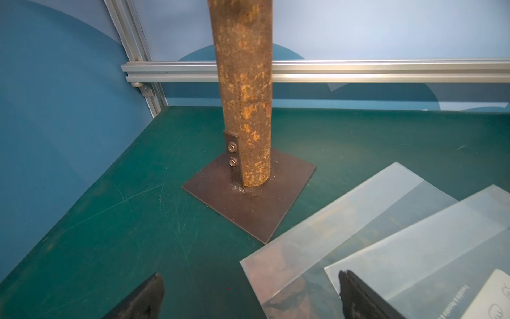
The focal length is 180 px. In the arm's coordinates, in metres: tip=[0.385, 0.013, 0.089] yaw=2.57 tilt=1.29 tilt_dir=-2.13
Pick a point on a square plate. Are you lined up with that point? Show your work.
Square plate: at (248, 210)
Where the gripper would land if it went straight down: (255, 310)
Gap right in the picture ≈ -0.007 m
Gap up in the picture ≈ 0.091 m
Picture right, in the arm's axes = (cos(yaw), sin(yaw)) = (cos(2.57), sin(2.57)) = (-0.841, 0.541)
Picture up, in the arm's axes = (-sin(yaw), cos(yaw)) = (-0.541, -0.841)
Move = gap right × picture right + gap up × picture up = -0.007 × (-0.841, 0.541) + 0.091 × (-0.541, -0.841) = (-0.043, -0.080) m
New position = tip + move = (0.385, 0.013) + (-0.043, -0.080) = (0.342, -0.067) m
Length of the move = √((-0.043)² + (-0.080)²) = 0.091 m
Lined up (within 0.02 m)? 0.091 ≥ 0.02, so no
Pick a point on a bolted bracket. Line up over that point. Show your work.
Bolted bracket: at (233, 155)
Where the gripper would land if it went straight down: (255, 310)
Gap right in the picture ≈ -0.022 m
Gap up in the picture ≈ 0.124 m
Picture right, in the arm's axes = (cos(yaw), sin(yaw)) = (cos(2.57), sin(2.57)) = (-0.841, 0.541)
Picture up, in the arm's axes = (-sin(yaw), cos(yaw)) = (-0.541, -0.841)
Move = gap right × picture right + gap up × picture up = -0.022 × (-0.841, 0.541) + 0.124 × (-0.541, -0.841) = (-0.049, -0.116) m
New position = tip + move = (0.385, 0.013) + (-0.049, -0.116) = (0.336, -0.103) m
Length of the move = √((-0.049)² + (-0.116)²) = 0.126 m
Lined up before moving (within 0.02 m)? 0.126 ≥ 0.02, so no
